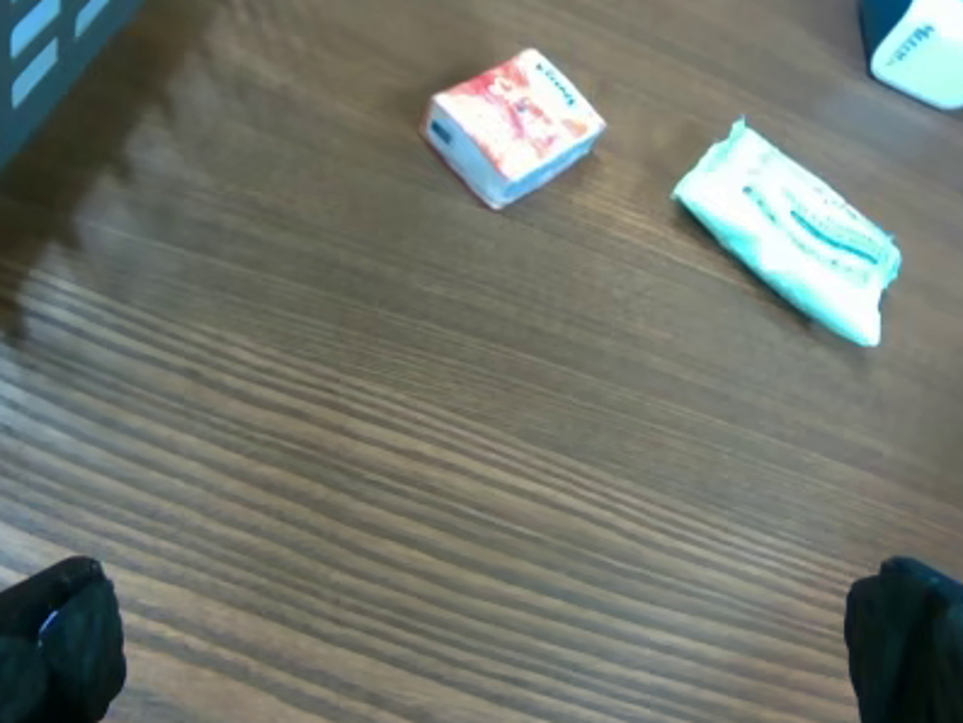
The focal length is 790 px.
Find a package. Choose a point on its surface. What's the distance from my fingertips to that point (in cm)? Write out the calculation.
Where the fingertips would meet: at (489, 598), depth: about 9.5 cm
Package: at (513, 124), depth: about 35.2 cm
Ahead = object depth - fingertip depth = 35.2 - 9.5 = 25.7 cm
Right of the fingertips: about 0.8 cm
Down from the fingertips: about -12.1 cm
Distance = sqrt(ahead^2 + right^2 + down^2) = sqrt(25.7^2 + 0.8^2 + (-12.1)^2) = 28.4 cm
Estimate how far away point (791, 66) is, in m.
0.512
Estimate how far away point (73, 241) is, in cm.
28.1
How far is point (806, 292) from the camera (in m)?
0.382
